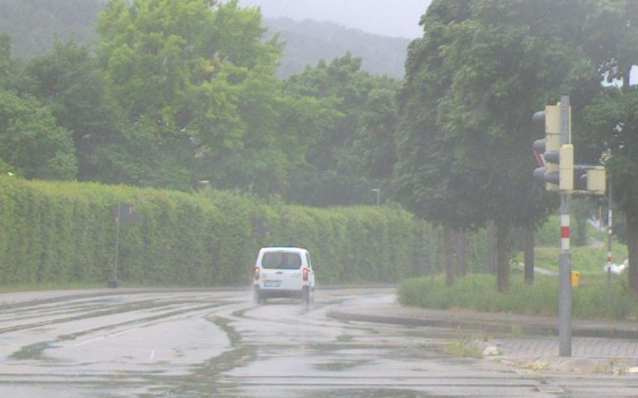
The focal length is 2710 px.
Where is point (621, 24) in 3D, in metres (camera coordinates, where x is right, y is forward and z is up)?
(5.88, 52.63, 3.37)

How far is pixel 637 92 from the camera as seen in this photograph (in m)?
52.5

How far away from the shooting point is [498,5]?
54436 millimetres

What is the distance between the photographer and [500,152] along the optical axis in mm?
54439

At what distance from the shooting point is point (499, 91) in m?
52.9

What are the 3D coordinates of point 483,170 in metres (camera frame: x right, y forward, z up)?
(3.85, 63.46, 0.65)

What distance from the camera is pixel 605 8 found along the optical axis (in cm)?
5266

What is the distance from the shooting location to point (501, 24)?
52985 millimetres

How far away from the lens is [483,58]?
55.4 metres

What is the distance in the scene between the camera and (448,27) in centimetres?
6468

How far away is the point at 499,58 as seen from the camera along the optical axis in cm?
5287
